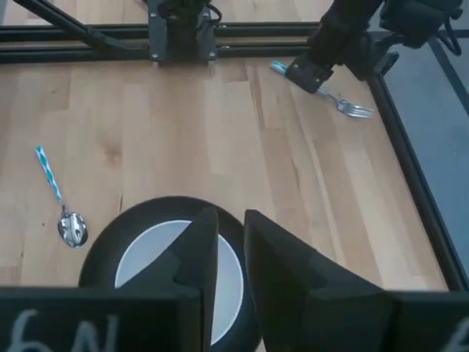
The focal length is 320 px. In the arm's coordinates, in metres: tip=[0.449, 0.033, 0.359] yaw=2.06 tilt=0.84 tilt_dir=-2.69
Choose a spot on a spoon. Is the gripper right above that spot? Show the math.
Spoon: at (70, 226)
Spot straight below the gripper: (197, 312)
Error right in the picture ≈ -0.188 m
Error up in the picture ≈ 0.114 m
Picture right, in the arm's axes = (cos(yaw), sin(yaw)) = (cos(2.06), sin(2.06)) = (-0.470, 0.883)
Picture up, in the arm's axes = (-sin(yaw), cos(yaw)) = (-0.883, -0.470)
Move = error right * picture right + error up * picture up = -0.188 * (-0.470, 0.883) + 0.114 * (-0.883, -0.470) = (-0.012, -0.220) m
Target = tip + move = (0.449, 0.033) + (-0.012, -0.220) = (0.437, -0.187) m
Length of the move = sqrt((-0.012)^2 + (-0.220)^2) = 0.220 m
Lined up (within 0.02 m)? 0.220 >= 0.02, so no
